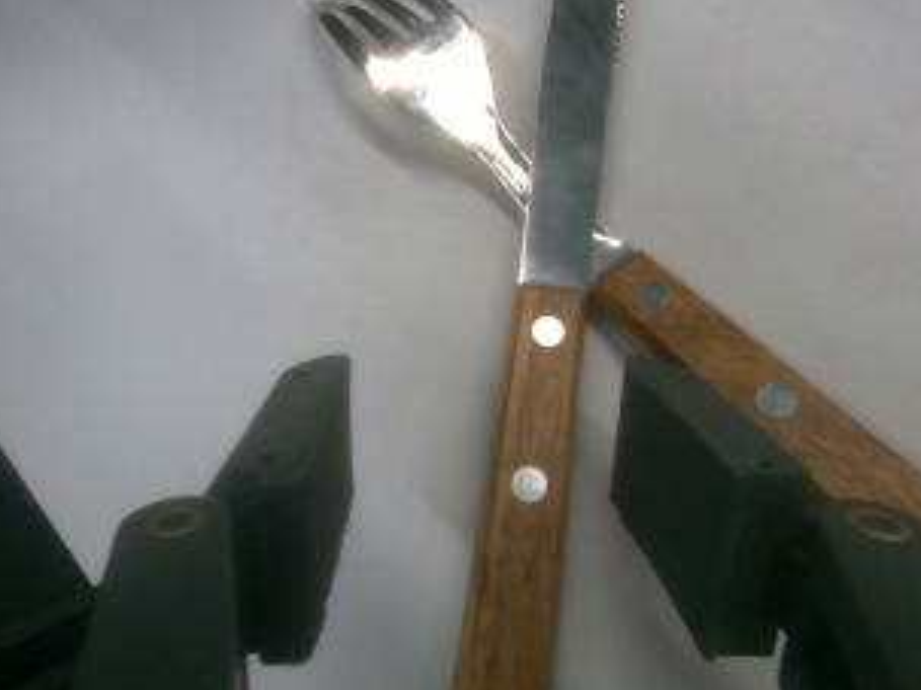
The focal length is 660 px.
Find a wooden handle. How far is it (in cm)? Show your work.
Pixel: (512, 603)
Edge pixels: (488, 504), (567, 512)
Size in the image = √((567 - 488)² + (512 - 504)²) = 79 px
Physical size ≈ 1.3 cm
Distance = focal length · physical size / size in the image = 660 · 1.3 / 79 = 10.9 cm
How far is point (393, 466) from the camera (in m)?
0.13
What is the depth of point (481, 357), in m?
0.13
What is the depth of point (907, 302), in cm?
11.9
